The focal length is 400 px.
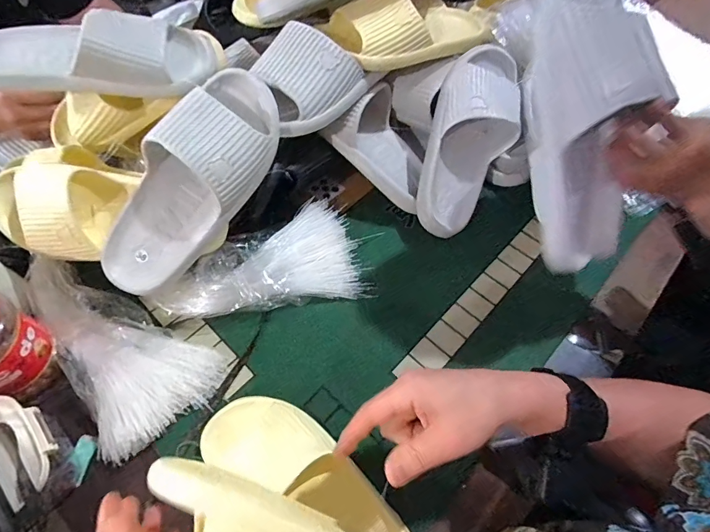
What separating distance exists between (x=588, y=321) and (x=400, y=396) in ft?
1.038

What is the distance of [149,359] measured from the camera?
1.432 ft

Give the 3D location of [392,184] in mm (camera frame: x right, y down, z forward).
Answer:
(51, -112, 546)

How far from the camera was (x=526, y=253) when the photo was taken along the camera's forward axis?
1.781 ft

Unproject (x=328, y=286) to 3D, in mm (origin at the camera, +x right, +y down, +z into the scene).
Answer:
(-33, 25, 500)

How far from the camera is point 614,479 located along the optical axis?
31.3 centimetres

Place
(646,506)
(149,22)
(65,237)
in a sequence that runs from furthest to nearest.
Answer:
(149,22) > (65,237) > (646,506)

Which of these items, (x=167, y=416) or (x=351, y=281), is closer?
(x=167, y=416)

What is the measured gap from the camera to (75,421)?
17.28 inches

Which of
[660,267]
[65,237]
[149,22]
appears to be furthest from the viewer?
[660,267]

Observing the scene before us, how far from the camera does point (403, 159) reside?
1.906 ft

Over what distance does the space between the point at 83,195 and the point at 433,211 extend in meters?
0.415

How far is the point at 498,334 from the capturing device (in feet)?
1.608

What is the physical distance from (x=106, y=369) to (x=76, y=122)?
30.1 centimetres

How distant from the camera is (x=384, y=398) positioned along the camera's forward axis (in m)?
0.310

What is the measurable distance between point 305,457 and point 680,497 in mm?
295

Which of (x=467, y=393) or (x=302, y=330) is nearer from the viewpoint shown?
(x=467, y=393)

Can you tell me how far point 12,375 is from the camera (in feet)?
1.329

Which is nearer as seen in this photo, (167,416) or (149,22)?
(167,416)

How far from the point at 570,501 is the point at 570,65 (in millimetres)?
349

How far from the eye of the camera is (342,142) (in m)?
0.535

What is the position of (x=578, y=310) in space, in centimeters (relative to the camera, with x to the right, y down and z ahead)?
(27.9, 5.5, 49.9)

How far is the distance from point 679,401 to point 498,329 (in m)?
0.187
